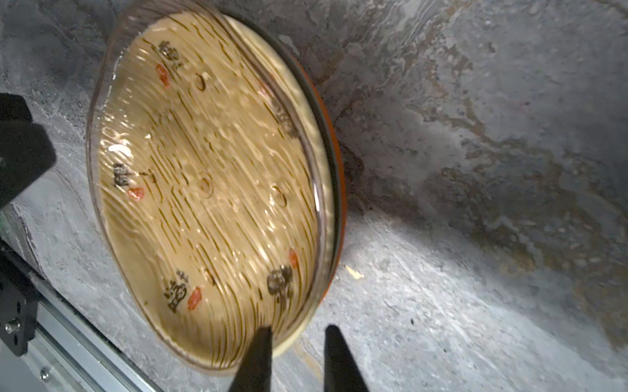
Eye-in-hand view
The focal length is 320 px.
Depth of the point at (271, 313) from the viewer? about 13.7 centimetres
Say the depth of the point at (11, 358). about 31.8 centimetres
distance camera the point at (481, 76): about 12.4 centimetres
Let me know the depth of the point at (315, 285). about 12.2 centimetres
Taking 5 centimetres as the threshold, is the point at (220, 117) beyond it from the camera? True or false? true
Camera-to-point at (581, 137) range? about 11.7 centimetres
